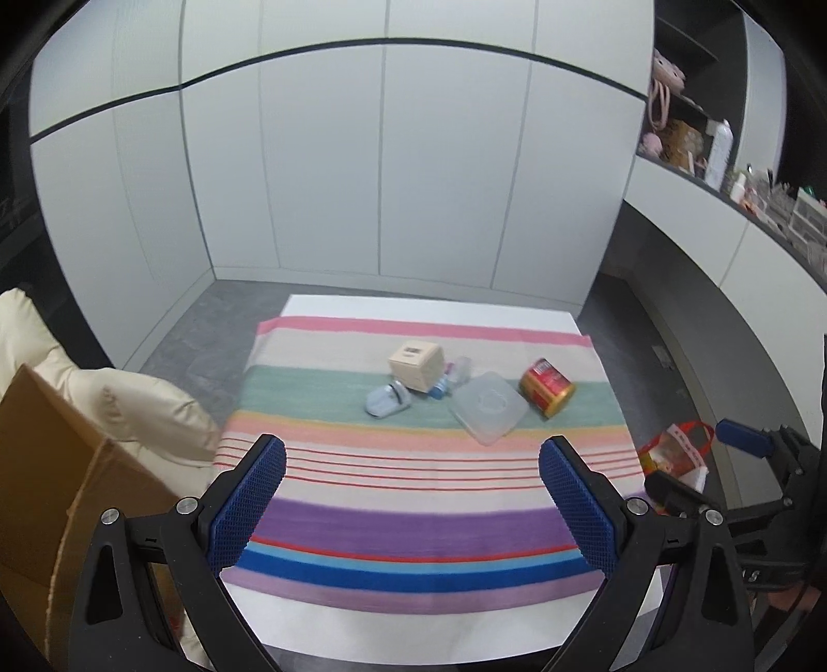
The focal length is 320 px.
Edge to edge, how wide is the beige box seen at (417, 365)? roughly 65mm
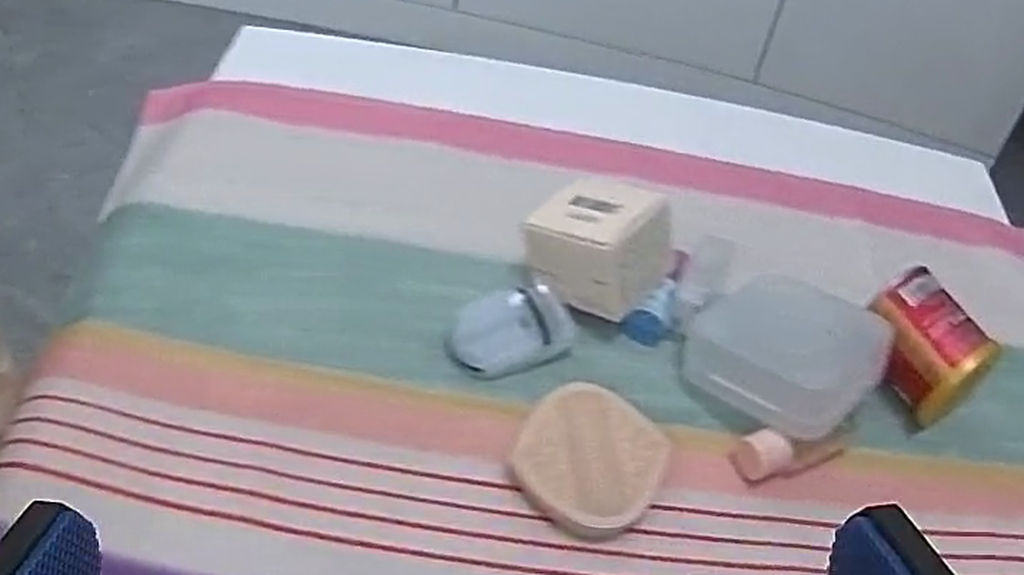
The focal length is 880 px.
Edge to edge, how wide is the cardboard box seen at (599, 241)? roughly 63mm
